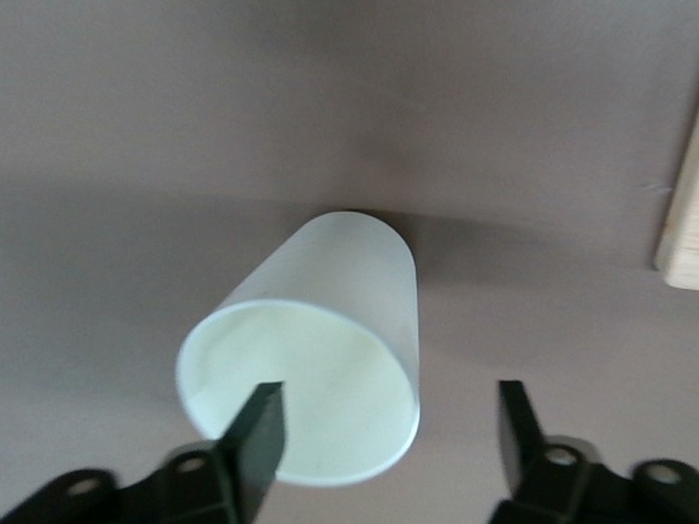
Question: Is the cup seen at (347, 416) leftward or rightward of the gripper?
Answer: left

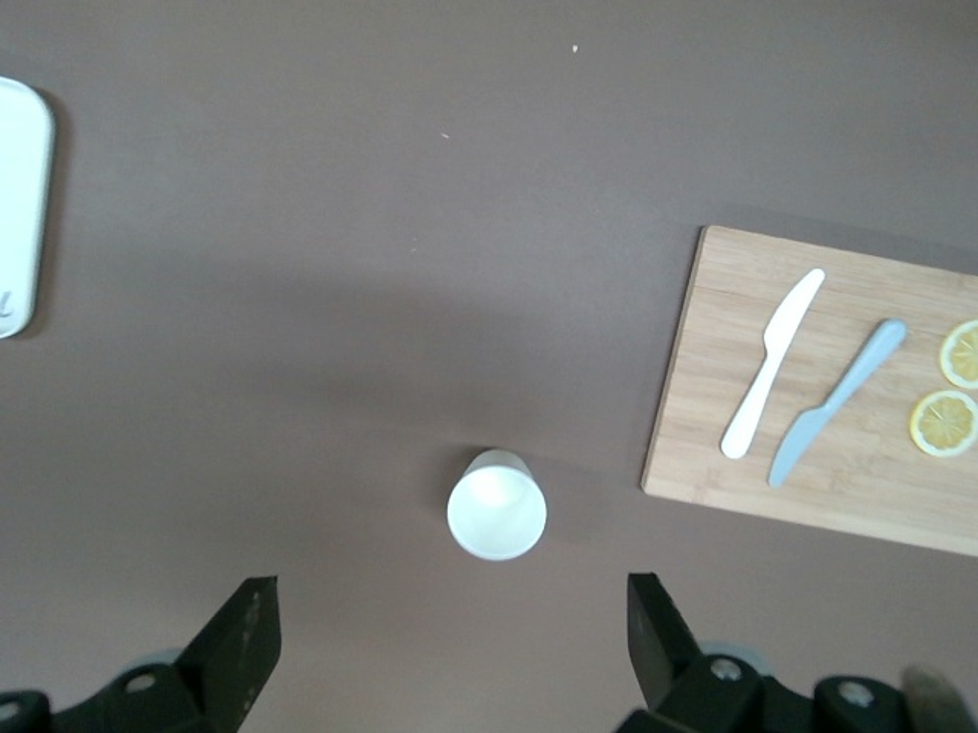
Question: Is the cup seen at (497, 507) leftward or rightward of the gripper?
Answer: right

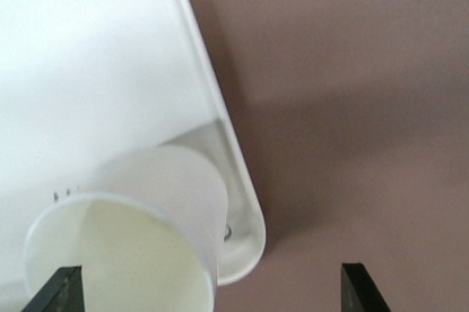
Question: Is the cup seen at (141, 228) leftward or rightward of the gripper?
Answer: left

